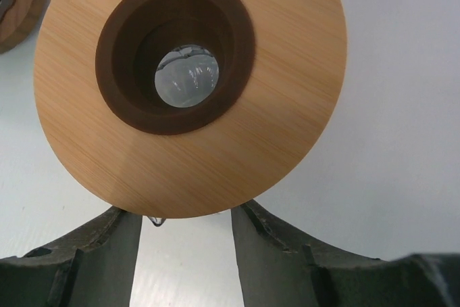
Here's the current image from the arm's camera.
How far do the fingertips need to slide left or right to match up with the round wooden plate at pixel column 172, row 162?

left by 0.5 cm

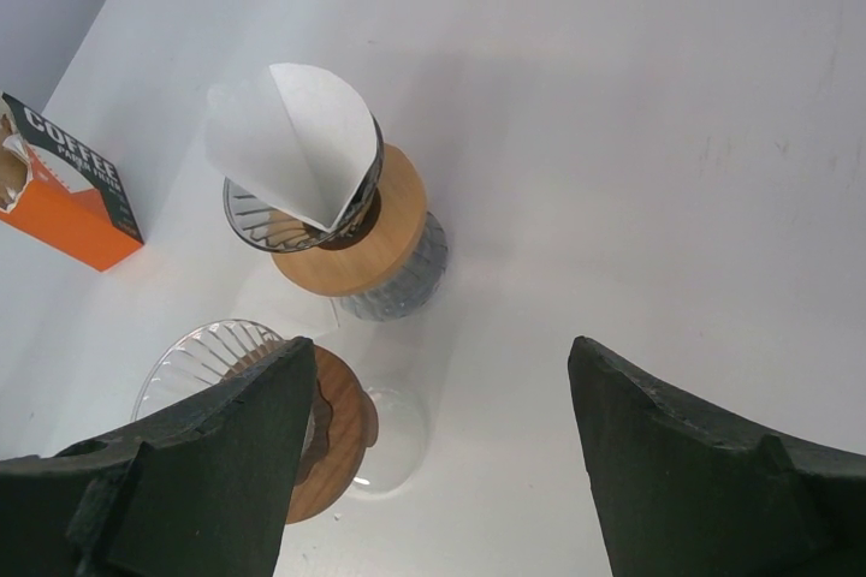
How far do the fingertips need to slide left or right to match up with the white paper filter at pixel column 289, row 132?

left by 10.1 cm

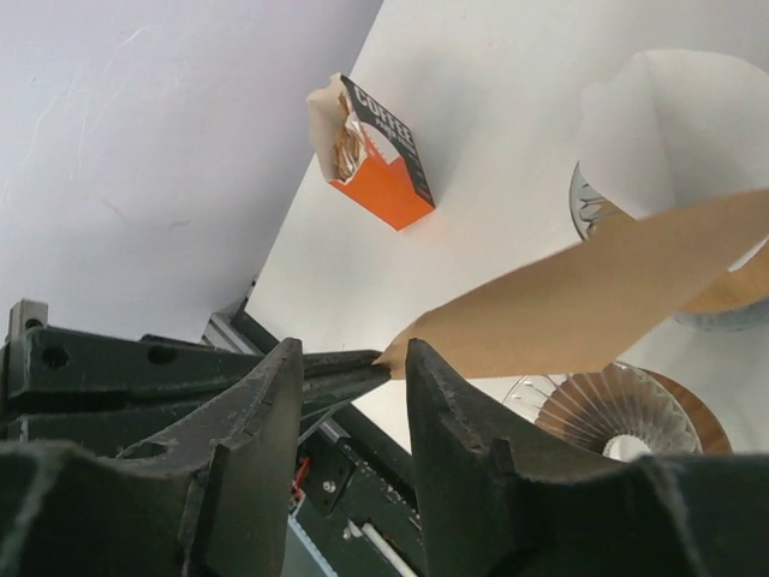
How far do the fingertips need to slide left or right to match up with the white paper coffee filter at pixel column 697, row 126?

right by 18.2 cm

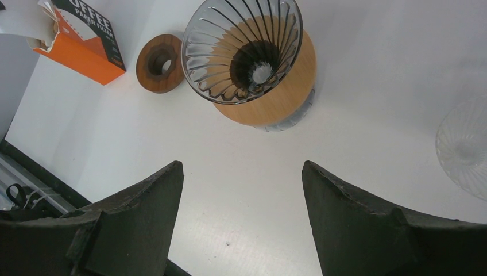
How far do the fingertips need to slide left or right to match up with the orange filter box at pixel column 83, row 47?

left by 24.9 cm

